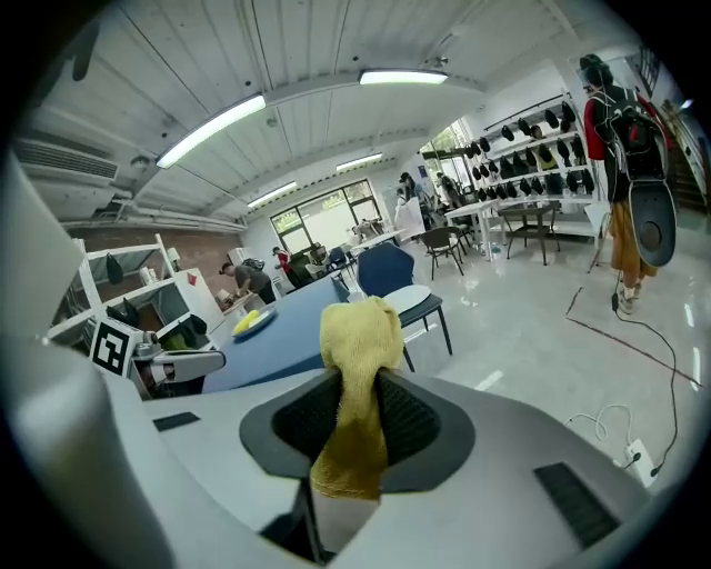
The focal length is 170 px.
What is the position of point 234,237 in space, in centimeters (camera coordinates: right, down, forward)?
(-380.1, -149.9, 435.8)

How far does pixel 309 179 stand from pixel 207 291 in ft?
12.440

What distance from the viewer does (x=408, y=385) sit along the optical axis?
0.079 m

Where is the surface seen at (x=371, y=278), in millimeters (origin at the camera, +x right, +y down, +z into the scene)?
(100, -55, 1233)

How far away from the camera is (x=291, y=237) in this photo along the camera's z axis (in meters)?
4.591

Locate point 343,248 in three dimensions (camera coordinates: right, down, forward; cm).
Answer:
(-35.3, -92.0, 402.4)

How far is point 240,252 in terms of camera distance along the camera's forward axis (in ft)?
12.476

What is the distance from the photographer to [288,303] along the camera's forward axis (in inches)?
34.25

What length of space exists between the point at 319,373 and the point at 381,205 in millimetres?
5429

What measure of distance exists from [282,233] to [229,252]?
157.4 cm

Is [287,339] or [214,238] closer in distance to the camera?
[287,339]

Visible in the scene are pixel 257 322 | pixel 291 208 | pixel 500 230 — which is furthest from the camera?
pixel 291 208

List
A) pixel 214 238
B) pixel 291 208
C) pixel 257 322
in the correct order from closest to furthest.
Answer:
1. pixel 257 322
2. pixel 214 238
3. pixel 291 208

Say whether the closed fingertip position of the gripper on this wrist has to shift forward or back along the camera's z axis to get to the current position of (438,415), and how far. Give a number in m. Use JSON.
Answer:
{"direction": "back", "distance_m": 0.054}

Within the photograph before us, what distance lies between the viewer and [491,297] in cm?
136.4

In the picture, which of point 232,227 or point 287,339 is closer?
point 287,339

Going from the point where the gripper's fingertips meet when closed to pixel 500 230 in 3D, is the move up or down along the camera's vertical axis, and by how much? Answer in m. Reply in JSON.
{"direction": "up", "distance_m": 0.991}

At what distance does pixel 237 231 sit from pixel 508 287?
6091 mm

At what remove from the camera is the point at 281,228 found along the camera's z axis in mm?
4489

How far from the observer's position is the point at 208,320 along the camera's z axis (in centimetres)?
166.5

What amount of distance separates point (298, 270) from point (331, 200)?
95.80 inches

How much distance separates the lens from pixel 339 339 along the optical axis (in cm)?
11.4

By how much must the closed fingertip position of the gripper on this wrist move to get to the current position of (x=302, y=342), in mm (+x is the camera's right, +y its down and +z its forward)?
(-141, 99, 314)

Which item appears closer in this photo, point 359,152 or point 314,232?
point 359,152

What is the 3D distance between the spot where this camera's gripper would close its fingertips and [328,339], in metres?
0.023

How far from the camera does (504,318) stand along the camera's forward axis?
3.538 ft

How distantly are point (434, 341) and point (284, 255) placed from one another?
4.303 meters
